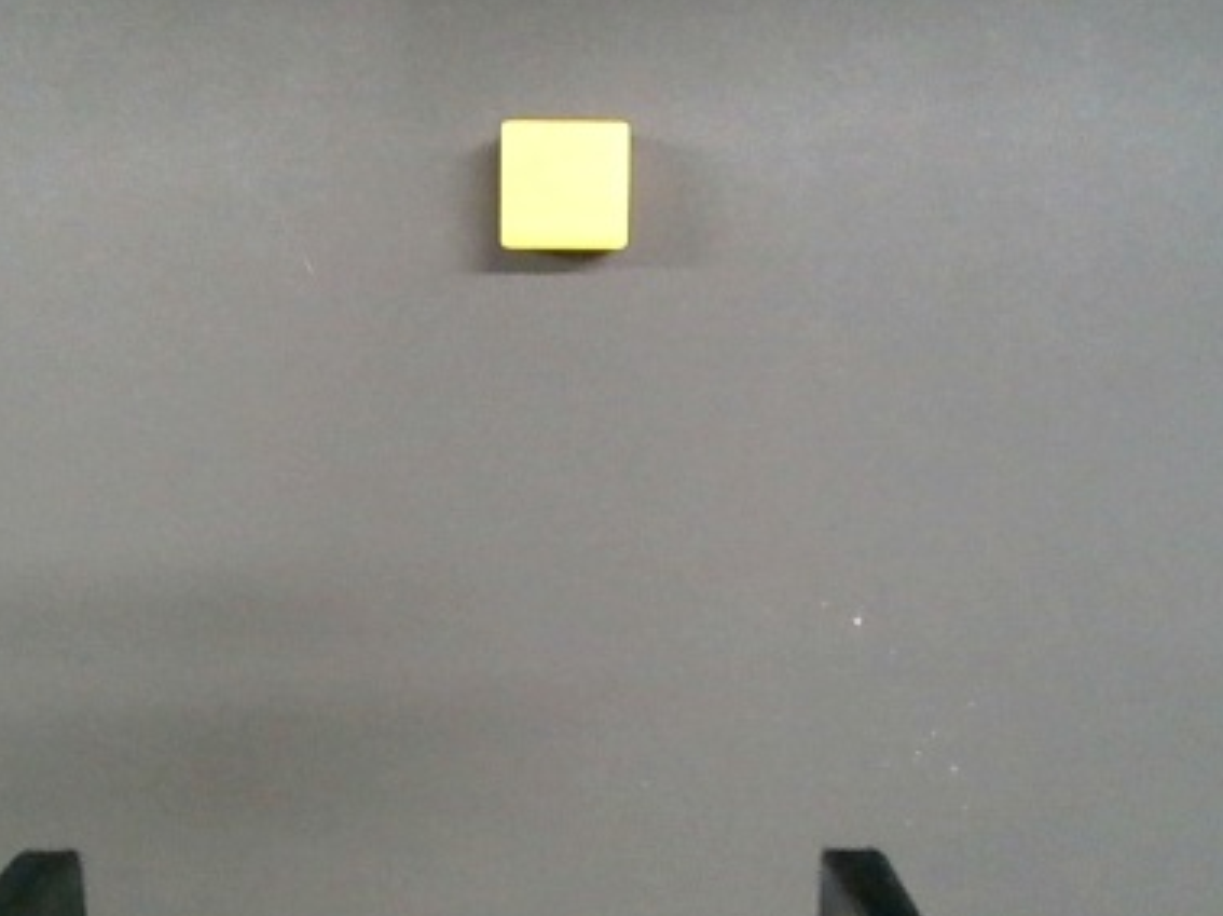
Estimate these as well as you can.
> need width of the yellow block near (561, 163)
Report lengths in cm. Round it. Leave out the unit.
5
